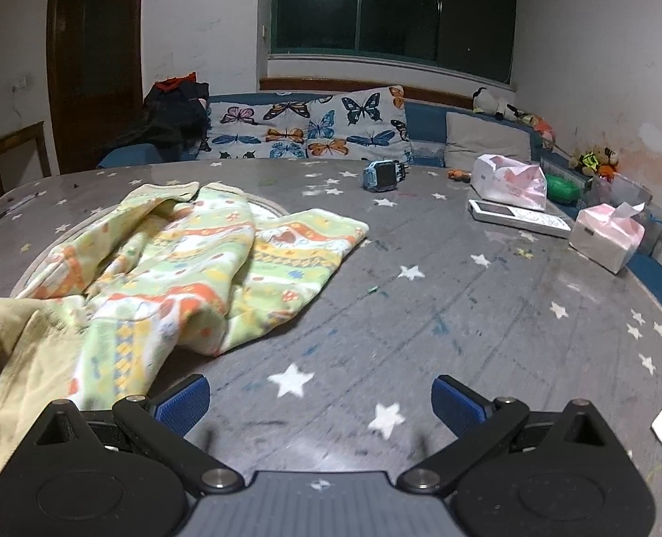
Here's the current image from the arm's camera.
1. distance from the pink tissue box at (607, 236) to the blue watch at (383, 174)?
about 32.2 cm
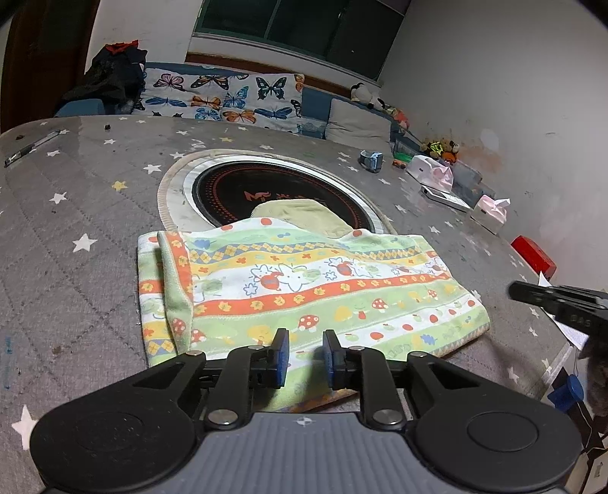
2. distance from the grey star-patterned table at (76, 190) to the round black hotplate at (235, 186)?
about 20.4 cm
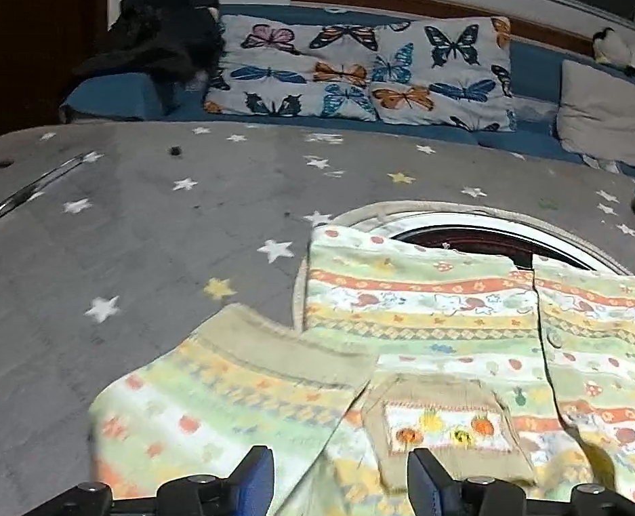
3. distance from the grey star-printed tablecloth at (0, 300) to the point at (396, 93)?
about 173.3 cm
